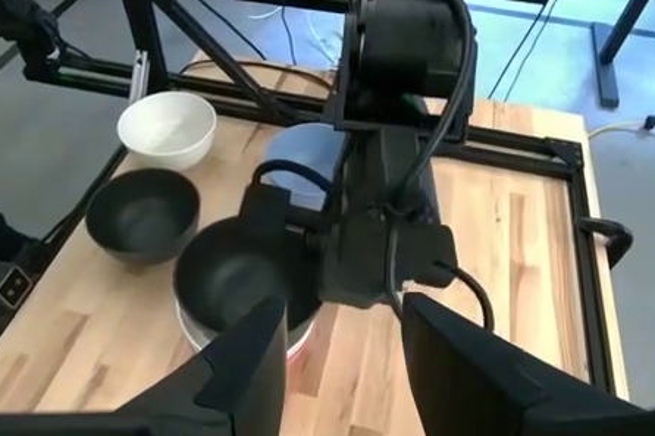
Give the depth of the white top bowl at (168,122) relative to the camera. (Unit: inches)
31.4 inches

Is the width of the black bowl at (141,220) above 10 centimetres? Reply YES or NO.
YES

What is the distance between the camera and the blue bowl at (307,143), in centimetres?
76.3 centimetres

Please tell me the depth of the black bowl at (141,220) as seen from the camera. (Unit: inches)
27.0 inches

